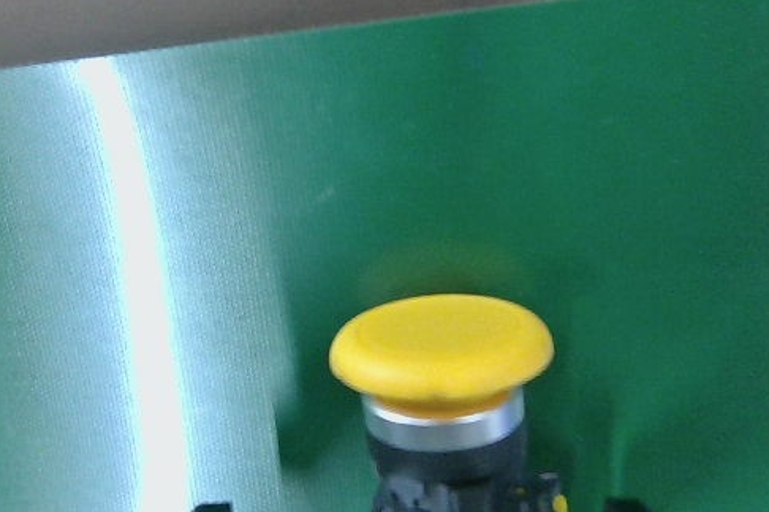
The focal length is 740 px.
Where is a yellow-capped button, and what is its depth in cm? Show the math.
Location: (437, 357)
Endpoints: (332, 368), (552, 343)
Size in the image = √((552 − 332)² + (368 − 343)²) = 221 px
Actual size ≈ 4.2 cm
Distance from the camera = focal length × actual size / size in the image = 740 × 4.2 / 221 = 14.1 cm
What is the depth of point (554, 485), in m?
0.15
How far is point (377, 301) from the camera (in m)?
0.15
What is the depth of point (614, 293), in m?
0.15
